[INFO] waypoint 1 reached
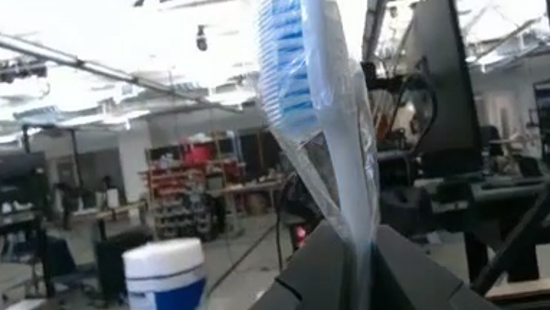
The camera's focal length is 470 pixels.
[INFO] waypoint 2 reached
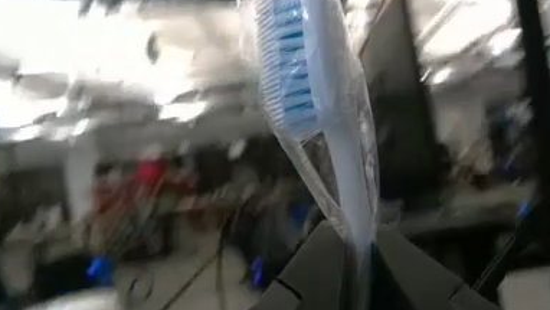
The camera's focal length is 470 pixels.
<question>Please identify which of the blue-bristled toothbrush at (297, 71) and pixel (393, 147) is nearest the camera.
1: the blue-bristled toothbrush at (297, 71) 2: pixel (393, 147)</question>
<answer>1: the blue-bristled toothbrush at (297, 71)</answer>
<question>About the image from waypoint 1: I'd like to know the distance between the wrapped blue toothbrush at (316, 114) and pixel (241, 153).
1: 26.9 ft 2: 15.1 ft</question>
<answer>2: 15.1 ft</answer>
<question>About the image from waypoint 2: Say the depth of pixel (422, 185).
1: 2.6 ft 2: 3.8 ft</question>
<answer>2: 3.8 ft</answer>
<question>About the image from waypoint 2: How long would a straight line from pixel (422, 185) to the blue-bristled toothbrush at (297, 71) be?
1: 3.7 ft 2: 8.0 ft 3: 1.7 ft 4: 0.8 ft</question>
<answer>1: 3.7 ft</answer>
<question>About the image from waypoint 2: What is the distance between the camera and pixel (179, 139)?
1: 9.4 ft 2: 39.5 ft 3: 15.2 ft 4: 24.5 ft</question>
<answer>3: 15.2 ft</answer>
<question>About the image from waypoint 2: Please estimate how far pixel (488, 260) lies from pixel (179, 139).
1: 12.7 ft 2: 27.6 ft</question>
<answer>1: 12.7 ft</answer>
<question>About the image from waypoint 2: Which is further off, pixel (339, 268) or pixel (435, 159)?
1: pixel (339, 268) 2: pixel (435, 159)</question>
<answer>2: pixel (435, 159)</answer>
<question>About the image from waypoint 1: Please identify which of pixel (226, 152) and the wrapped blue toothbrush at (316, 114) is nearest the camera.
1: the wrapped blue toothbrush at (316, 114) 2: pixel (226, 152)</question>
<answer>1: the wrapped blue toothbrush at (316, 114)</answer>
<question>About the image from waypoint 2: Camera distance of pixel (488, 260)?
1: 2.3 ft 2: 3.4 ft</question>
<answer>2: 3.4 ft</answer>
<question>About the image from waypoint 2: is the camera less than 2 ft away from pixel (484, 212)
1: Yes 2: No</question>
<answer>2: No</answer>
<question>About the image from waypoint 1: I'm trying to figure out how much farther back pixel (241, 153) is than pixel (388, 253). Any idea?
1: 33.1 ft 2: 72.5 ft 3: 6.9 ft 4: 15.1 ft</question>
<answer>4: 15.1 ft</answer>
